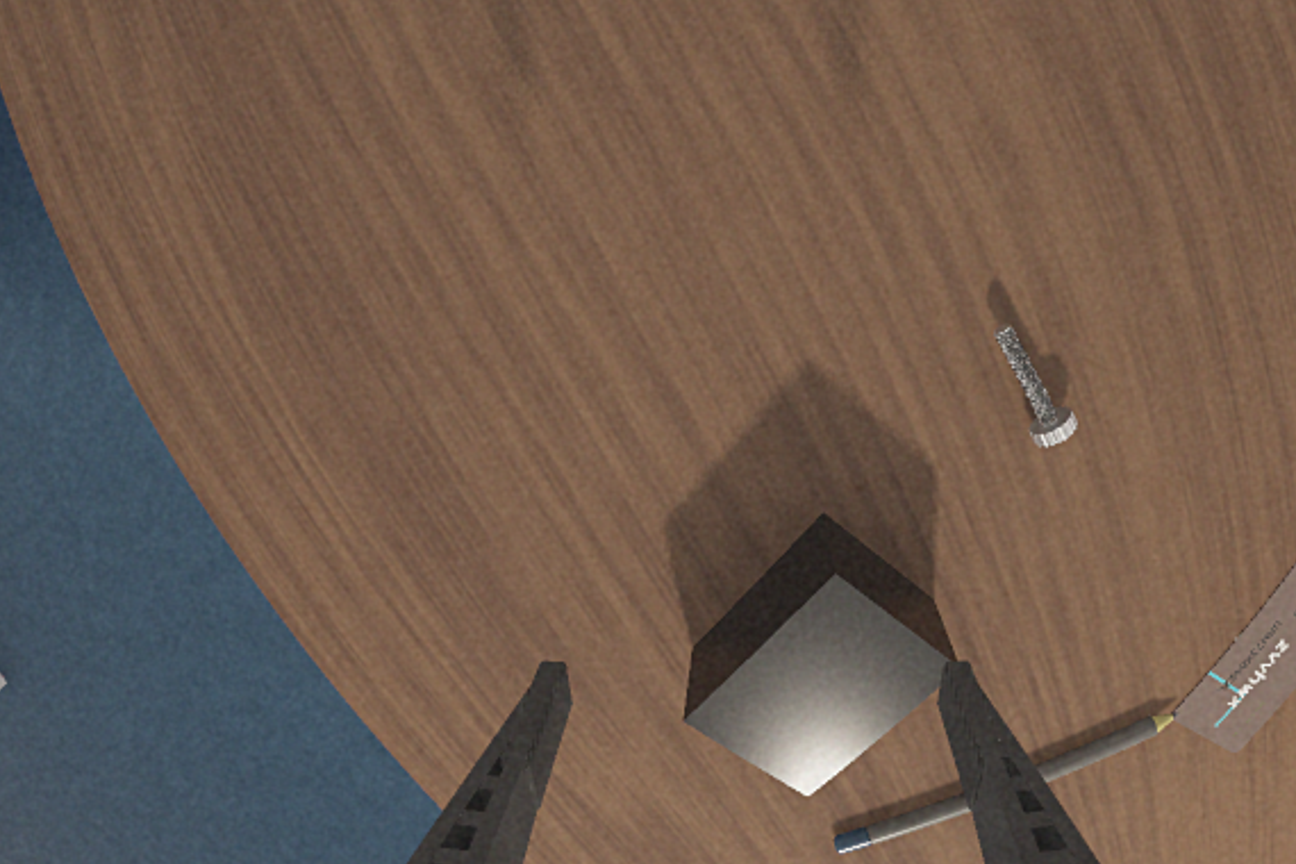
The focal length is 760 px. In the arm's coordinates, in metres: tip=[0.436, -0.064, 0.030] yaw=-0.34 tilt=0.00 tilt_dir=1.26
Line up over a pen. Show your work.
Pen: at (958, 806)
Where the gripper would land: (754, 497)
Offset right in the image ≈ 0.079 m
Offset up in the image ≈ -0.127 m
Image right, in the arm's axes = (cos(yaw), sin(yaw)) = (cos(-0.34), sin(-0.34)) = (0.943, -0.333)
Image up, in the arm's axes = (-sin(yaw), cos(yaw)) = (0.333, 0.943)
Move = offset right × image right + offset up × image up = 0.079 × (0.943, -0.333) + (-0.127) × (0.333, 0.943) = (0.032, -0.146) m
New position = tip + move = (0.436, -0.064) + (0.032, -0.146) = (0.468, -0.210) m
Length of the move = √(0.032² + (-0.146)²) = 0.149 m
Already lined up (within 0.02 m)? 0.149 ≥ 0.02, so no
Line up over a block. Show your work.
Block: at (817, 660)
Where the gripper would land: (754, 497)
Offset right in the image ≈ 0.017 m
Offset up in the image ≈ -0.032 m
Image right, in the arm's axes = (cos(yaw), sin(yaw)) = (cos(-0.34), sin(-0.34)) = (0.943, -0.333)
Image up, in the arm's axes = (-sin(yaw), cos(yaw)) = (0.333, 0.943)
Move = offset right × image right + offset up × image up = 0.017 × (0.943, -0.333) + (-0.032) × (0.333, 0.943) = (0.005, -0.036) m
New position = tip + move = (0.436, -0.064) + (0.005, -0.036) = (0.441, -0.100) m
Length of the move = √(0.005² + (-0.036)²) = 0.036 m
Already lined up (within 0.02 m)? 0.036 ≥ 0.02, so no
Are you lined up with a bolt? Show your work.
Bolt: at (1047, 414)
Where the gripper would land: (754, 497)
Offset right in the image ≈ 0.083 m
Offset up in the image ≈ 0.029 m
Image right, in the arm's axes = (cos(yaw), sin(yaw)) = (cos(-0.34), sin(-0.34)) = (0.943, -0.333)
Image up, in the arm's axes = (-sin(yaw), cos(yaw)) = (0.333, 0.943)
Move = offset right × image right + offset up × image up = 0.083 × (0.943, -0.333) + 0.029 × (0.333, 0.943) = (0.088, 0.000) m
New position = tip + move = (0.436, -0.064) + (0.088, 0.000) = (0.524, -0.064) m
Length of the move = √(0.088² + 0.000²) = 0.088 m
Lined up (within 0.02 m)? 0.088 ≥ 0.02, so no
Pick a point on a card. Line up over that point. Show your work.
Card: at (1269, 655)
Where the gripper would land: (754, 497)
Offset right in the image ≈ 0.208 m
Offset up in the image ≈ -0.070 m
Image right, in the arm's axes = (cos(yaw), sin(yaw)) = (cos(-0.34), sin(-0.34)) = (0.943, -0.333)
Image up, in the arm's axes = (-sin(yaw), cos(yaw)) = (0.333, 0.943)
Move = offset right × image right + offset up × image up = 0.208 × (0.943, -0.333) + (-0.070) × (0.333, 0.943) = (0.173, -0.135) m
New position = tip + move = (0.436, -0.064) + (0.173, -0.135) = (0.609, -0.199) m
Length of the move = √(0.173² + (-0.135)²) = 0.219 m
Already lined up (within 0.02 m)? 0.219 ≥ 0.02, so no
